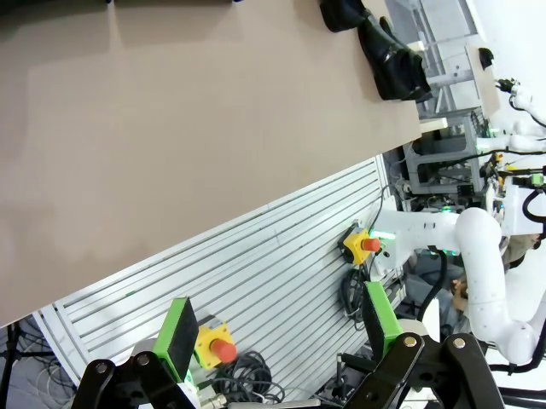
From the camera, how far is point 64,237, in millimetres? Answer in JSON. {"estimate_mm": 315}
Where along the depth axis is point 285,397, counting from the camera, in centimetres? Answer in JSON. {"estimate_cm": 73.4}
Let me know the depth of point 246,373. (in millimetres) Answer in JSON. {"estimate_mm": 631}
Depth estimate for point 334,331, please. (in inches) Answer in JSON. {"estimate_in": 33.8}
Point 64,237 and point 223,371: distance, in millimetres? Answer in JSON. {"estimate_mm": 447}
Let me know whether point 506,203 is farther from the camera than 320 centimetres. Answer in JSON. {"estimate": false}
